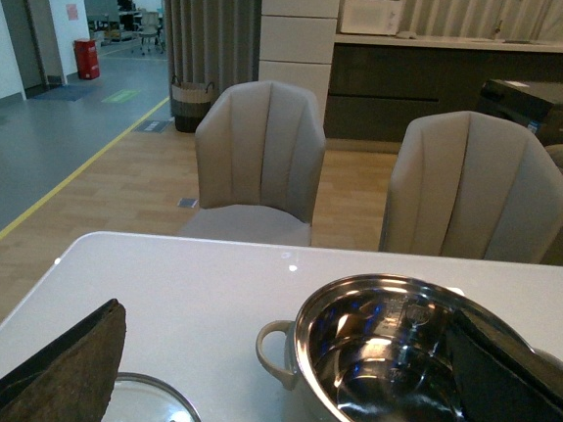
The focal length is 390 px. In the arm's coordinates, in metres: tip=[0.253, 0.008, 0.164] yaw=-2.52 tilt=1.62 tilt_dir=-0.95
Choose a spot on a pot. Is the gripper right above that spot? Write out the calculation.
Pot: pixel (372, 398)
Where the gripper would land: below the image
Error right in the image ≈ 0.145 m
Error up in the image ≈ 0.233 m
Image right, in the arm's axes = (cos(yaw), sin(yaw)) = (cos(-2.52), sin(-2.52)) = (-0.813, -0.582)
Image up, in the arm's axes = (-sin(yaw), cos(yaw)) = (0.582, -0.813)
Move = error right · image right + error up · image up = 0.145 · (-0.813, -0.582) + 0.233 · (0.582, -0.813) = (0.018, -0.274) m
New position = tip + move = (0.253, 0.008) + (0.018, -0.274) = (0.271, -0.266) m
Distance to move = √(0.018² + (-0.274)²) = 0.275 m
Lined up (within 0.02 m)? 0.275 ≥ 0.02, so no
